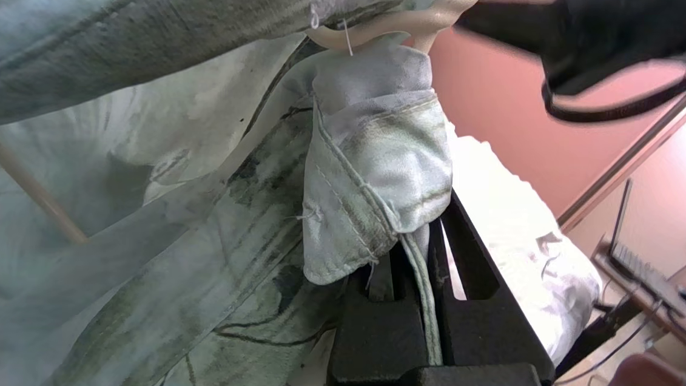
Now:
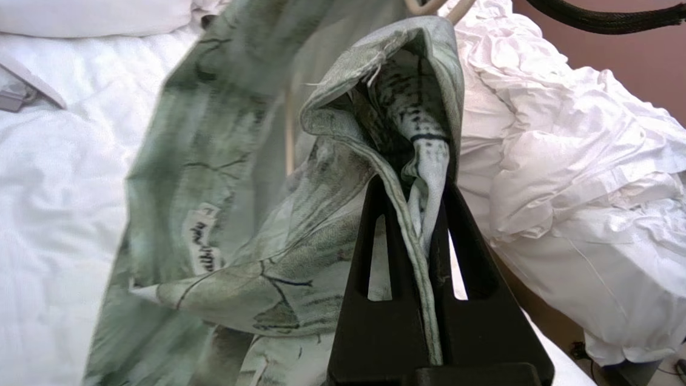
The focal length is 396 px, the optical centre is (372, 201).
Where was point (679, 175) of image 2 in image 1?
[537, 240]
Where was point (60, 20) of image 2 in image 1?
out of view
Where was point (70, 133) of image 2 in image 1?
out of view
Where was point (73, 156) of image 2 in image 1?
out of view
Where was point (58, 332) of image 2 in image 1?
out of view
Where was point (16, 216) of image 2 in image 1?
out of view
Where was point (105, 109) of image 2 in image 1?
out of view
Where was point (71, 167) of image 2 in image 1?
out of view
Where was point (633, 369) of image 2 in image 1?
out of view
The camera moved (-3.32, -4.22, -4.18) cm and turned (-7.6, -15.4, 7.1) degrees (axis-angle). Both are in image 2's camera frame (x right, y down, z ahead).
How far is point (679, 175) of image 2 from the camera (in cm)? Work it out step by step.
Same point in image 1: (537, 240)
Lens distortion: small
Without the rotation = (537, 240) rotated by (7.6, 15.4, -7.1) degrees = (682, 158)
Parallax in y = 158 - 175 = -17 px
Pixels from centre = 158 - 201 = -43 px
Depth = (focal length * move down - pixels from centre * move ahead) / parallax = (396 * (-4.22) - (-43) * (-4.18)) / (-17) = (-1671.12 - 179.74) / (-17) = -1850.86 / (-17) = 108.9 cm
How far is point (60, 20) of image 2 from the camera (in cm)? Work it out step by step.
Same point in image 1: out of view, so can't triangulate
Estimated depth ≈ 66.7 cm
